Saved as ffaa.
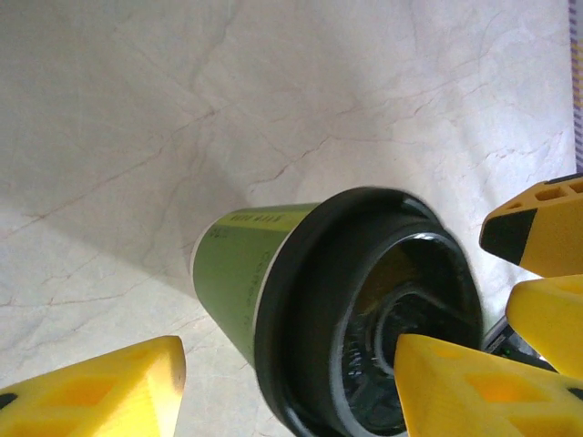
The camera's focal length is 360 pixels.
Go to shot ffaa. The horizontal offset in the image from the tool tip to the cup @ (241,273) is 1.6 cm left.
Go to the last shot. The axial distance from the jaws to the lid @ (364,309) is 0.9 cm.
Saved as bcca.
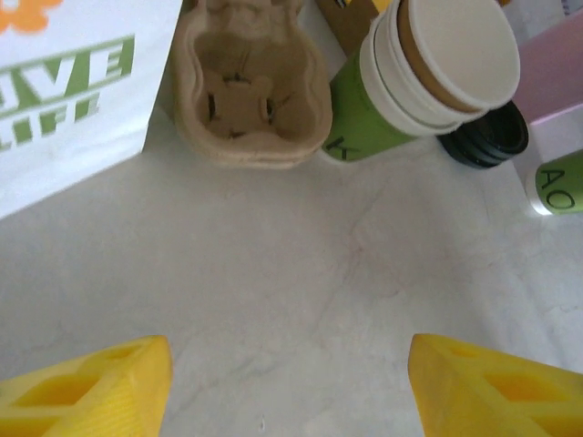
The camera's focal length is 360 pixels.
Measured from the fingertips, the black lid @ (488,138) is 34.3 cm away.
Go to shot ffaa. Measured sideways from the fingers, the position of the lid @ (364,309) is 2.1 cm right.
